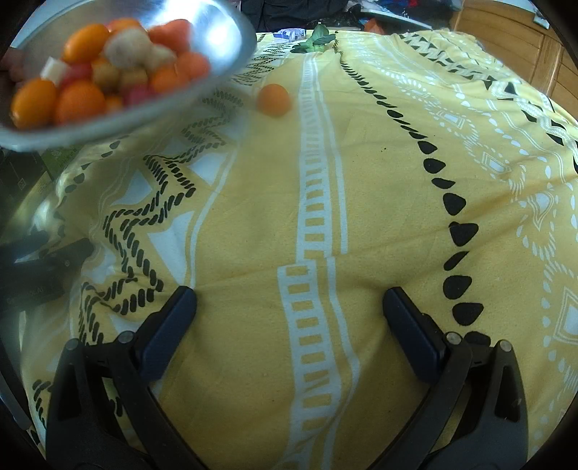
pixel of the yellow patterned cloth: 379,203
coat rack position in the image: not found
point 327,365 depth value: 79 millimeters
